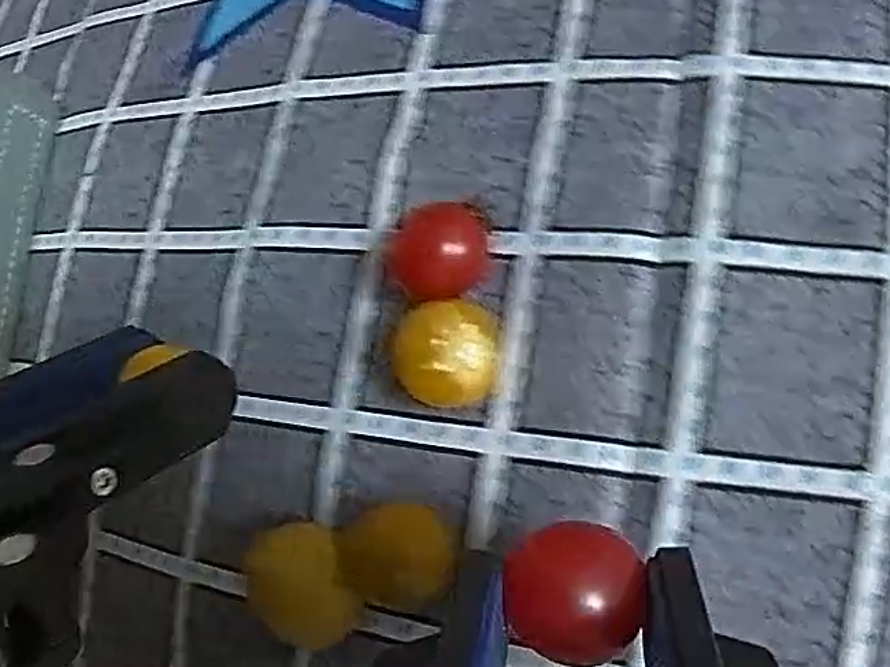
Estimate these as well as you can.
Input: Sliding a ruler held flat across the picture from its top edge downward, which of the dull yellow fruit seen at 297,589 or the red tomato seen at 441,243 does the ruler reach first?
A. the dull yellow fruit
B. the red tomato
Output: B
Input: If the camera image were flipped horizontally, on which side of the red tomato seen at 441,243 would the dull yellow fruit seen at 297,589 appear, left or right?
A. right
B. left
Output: A
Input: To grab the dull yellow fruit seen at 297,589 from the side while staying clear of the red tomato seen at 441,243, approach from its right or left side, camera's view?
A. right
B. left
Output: B
